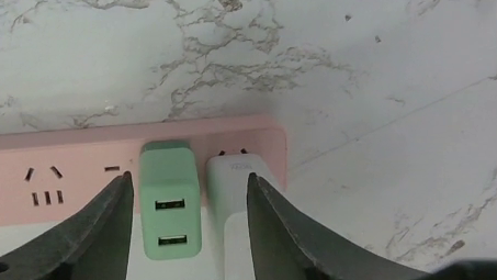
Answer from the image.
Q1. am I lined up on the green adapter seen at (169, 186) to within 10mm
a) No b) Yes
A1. a) No

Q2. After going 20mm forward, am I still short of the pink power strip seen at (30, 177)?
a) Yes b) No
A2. a) Yes

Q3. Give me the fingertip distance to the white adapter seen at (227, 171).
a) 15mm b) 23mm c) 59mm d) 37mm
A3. c) 59mm

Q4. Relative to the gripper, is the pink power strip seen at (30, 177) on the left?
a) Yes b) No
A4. a) Yes

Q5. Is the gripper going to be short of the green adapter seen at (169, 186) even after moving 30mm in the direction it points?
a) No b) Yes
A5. a) No

